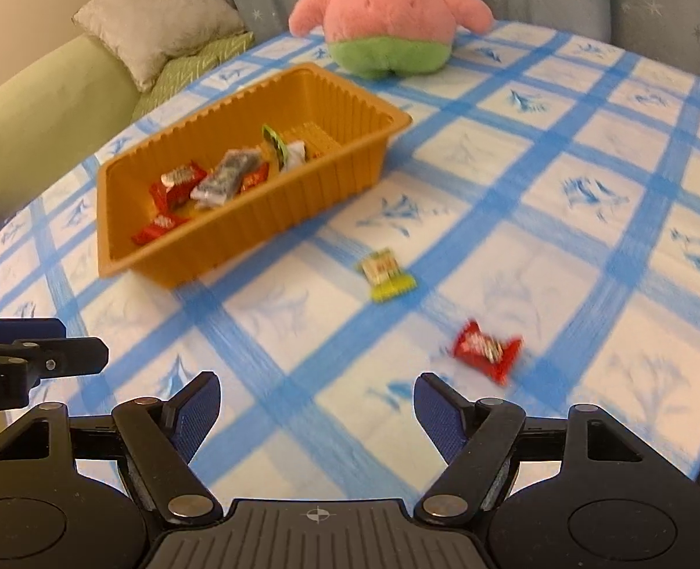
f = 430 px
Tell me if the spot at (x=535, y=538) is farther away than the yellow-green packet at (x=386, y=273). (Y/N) N.
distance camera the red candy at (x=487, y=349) 241 millimetres.
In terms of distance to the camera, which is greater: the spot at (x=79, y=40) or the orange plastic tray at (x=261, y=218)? The spot at (x=79, y=40).
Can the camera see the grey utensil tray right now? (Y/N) N.
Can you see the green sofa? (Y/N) Y.
